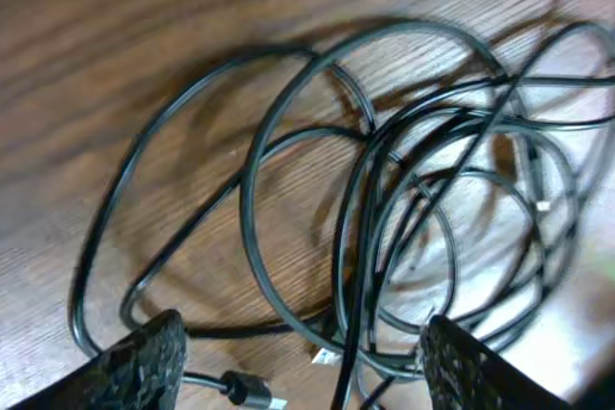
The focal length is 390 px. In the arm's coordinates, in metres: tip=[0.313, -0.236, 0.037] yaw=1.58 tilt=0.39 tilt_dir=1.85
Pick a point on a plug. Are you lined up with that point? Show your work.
Plug: at (247, 392)
Spot straight below the gripper: (265, 255)
Error right in the picture ≈ -0.010 m
Error up in the picture ≈ -0.055 m
Picture right, in the arm's axes = (cos(yaw), sin(yaw)) = (cos(1.58), sin(1.58)) = (-0.009, 1.000)
Picture up, in the arm's axes = (-sin(yaw), cos(yaw)) = (-1.000, -0.009)
Move = error right · picture right + error up · picture up = -0.010 · (-0.009, 1.000) + (-0.055) · (-1.000, -0.009) = (0.055, -0.010) m
New position = tip + move = (0.313, -0.236) + (0.055, -0.010) = (0.368, -0.246) m
Distance to move = √(0.055² + (-0.010)²) = 0.056 m
Lined up (within 0.02 m)? 0.056 ≥ 0.02, so no
